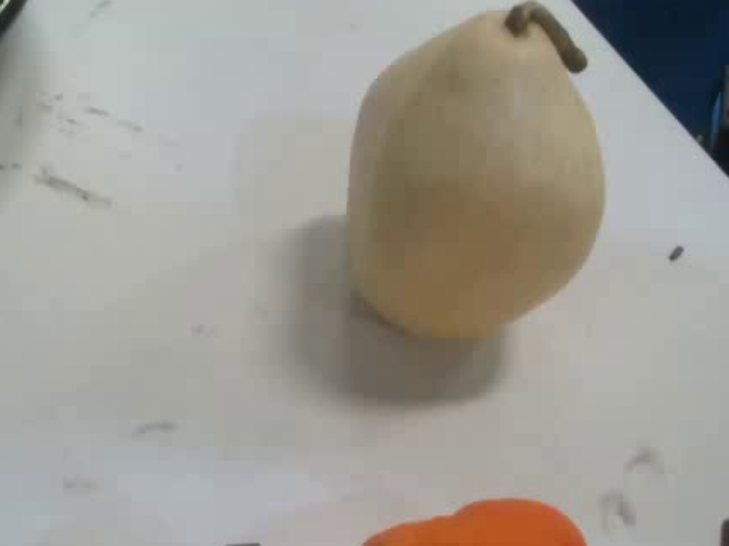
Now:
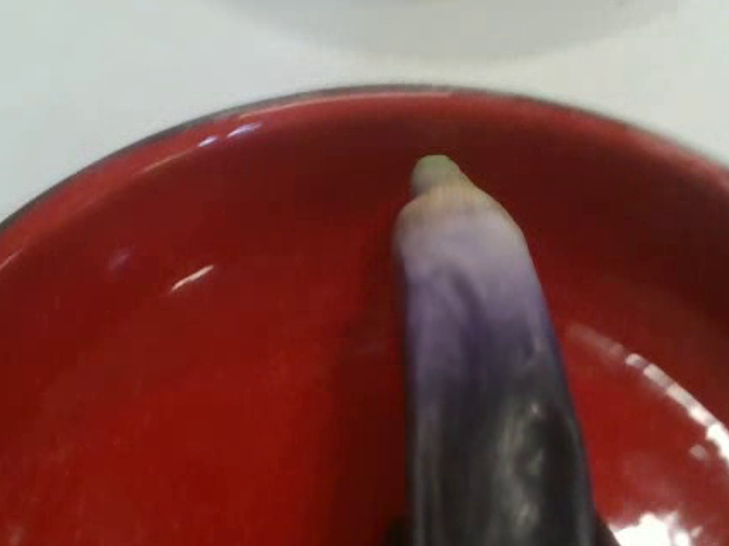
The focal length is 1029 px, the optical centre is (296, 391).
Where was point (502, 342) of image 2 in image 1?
out of view
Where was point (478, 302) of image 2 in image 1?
out of view
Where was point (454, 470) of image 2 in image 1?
out of view
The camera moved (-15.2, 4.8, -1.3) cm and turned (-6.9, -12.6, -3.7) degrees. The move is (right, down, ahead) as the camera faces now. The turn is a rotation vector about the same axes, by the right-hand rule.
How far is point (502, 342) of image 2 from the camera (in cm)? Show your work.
Same point in image 1: out of view, so can't triangulate
Depth ≈ 17.4 cm
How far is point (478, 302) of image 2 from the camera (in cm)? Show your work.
Same point in image 1: out of view, so can't triangulate
Depth ≈ 17.8 cm
